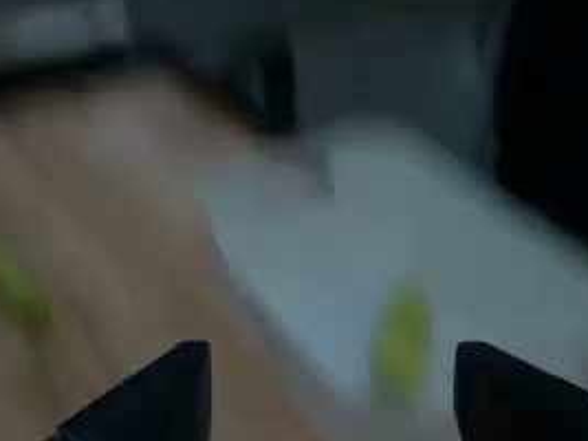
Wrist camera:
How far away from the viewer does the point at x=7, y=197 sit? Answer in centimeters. around 50.4 centimeters
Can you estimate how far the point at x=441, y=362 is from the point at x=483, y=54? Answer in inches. around 109.8 inches
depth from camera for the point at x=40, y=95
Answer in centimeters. around 63.4 centimeters
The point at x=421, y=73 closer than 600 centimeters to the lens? yes
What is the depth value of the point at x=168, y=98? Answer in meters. around 0.647 meters
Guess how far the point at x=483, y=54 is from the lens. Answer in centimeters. around 298.3 centimeters
